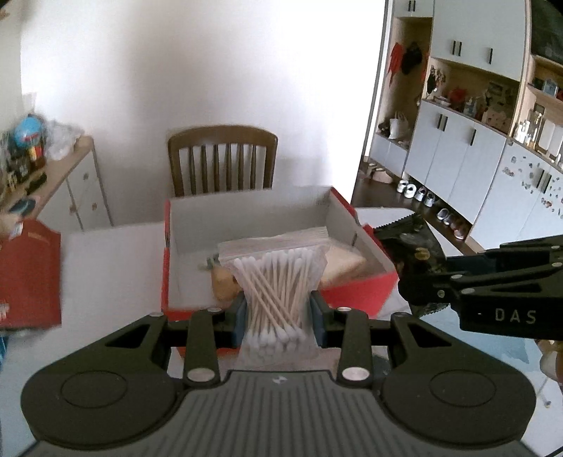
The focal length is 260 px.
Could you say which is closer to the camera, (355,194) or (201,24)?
(201,24)

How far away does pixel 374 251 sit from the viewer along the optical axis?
347 millimetres

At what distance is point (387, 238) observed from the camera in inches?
6.59

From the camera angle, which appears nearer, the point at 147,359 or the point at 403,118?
the point at 147,359

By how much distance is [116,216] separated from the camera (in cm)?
110.2

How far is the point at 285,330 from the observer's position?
5.23 inches

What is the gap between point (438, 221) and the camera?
82.01 inches

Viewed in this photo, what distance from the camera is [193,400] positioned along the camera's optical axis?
0.158 feet

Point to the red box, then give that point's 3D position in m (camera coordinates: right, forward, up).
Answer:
(352, 292), at (0.083, 0.282, -0.066)

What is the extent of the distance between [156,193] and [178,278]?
0.868m

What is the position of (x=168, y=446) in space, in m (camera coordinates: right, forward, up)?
(-0.020, 0.034, -0.040)

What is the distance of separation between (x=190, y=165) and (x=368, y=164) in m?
2.265

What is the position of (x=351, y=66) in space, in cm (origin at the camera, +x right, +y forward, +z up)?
(33.8, 99.2, 76.5)

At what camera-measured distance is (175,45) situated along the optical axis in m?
0.759

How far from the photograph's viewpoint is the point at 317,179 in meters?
1.330

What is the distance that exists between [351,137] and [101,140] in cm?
117.2

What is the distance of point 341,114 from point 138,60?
93.4 centimetres

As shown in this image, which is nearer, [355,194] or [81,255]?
[81,255]
